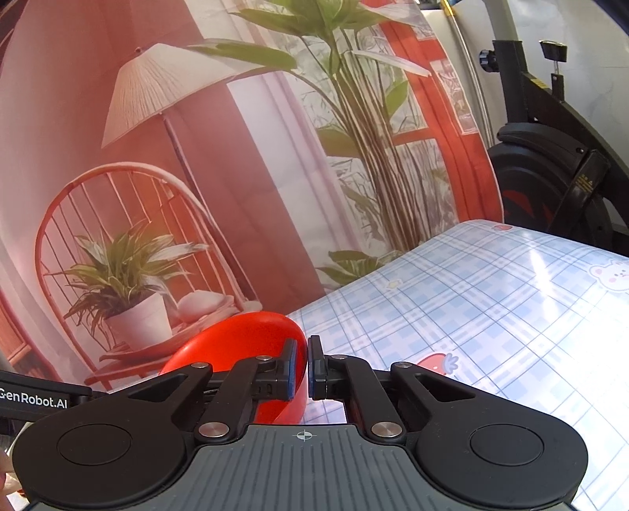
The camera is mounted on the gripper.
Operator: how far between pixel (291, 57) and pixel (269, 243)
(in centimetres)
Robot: 31.0
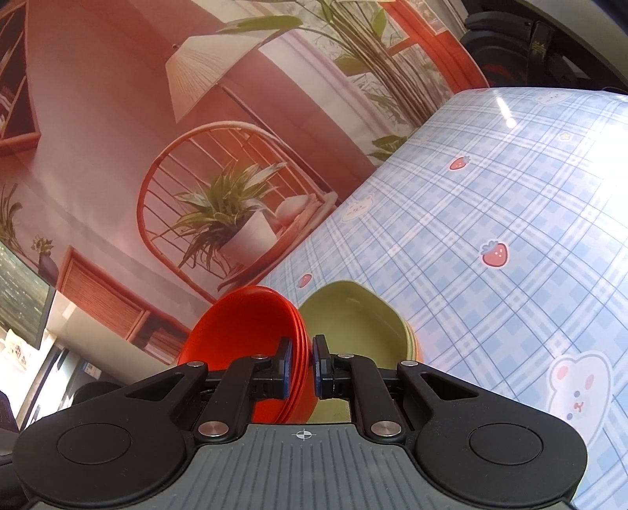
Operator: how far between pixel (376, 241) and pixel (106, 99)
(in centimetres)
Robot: 62.6
